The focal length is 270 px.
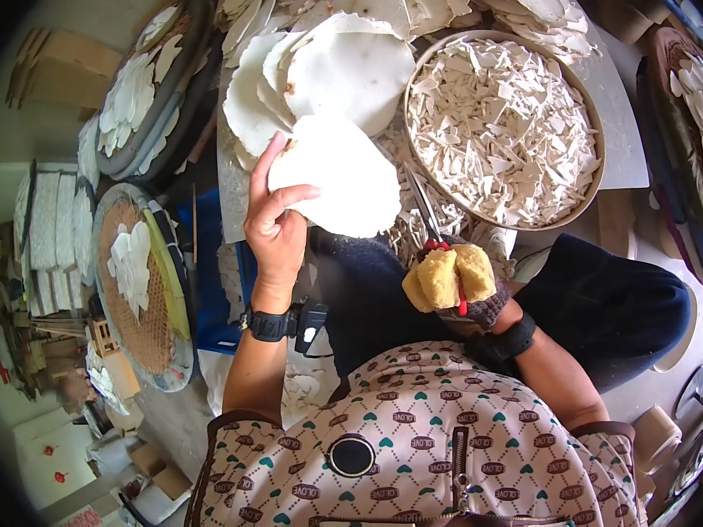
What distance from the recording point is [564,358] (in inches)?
9.32

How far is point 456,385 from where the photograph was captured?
0.242 m

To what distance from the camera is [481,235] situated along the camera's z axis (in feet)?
1.526

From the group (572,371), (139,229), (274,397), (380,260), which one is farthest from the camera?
(139,229)

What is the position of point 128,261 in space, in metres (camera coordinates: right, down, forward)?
(-0.834, -0.001, 0.761)

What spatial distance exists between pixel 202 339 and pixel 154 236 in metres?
0.444

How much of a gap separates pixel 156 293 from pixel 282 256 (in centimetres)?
83.4

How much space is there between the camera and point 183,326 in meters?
0.760

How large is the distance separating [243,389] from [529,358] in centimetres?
34.6

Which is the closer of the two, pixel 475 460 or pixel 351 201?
pixel 475 460

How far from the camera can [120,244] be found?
77.2 cm

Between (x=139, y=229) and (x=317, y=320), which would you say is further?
(x=139, y=229)

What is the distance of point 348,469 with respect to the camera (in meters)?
0.157

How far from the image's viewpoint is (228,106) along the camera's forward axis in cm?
38.0

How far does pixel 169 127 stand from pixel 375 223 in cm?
89.0

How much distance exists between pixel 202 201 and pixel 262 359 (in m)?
0.890

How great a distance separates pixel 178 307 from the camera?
0.756 meters

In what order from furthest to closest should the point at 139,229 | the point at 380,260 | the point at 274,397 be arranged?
the point at 139,229 > the point at 380,260 > the point at 274,397

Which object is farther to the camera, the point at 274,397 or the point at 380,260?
the point at 380,260

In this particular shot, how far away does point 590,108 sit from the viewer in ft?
0.765

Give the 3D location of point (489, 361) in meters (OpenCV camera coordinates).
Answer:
(0.172, 0.125, 0.294)

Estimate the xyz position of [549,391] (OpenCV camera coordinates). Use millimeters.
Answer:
(223, 148, 221)

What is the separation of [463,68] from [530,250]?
0.526 meters
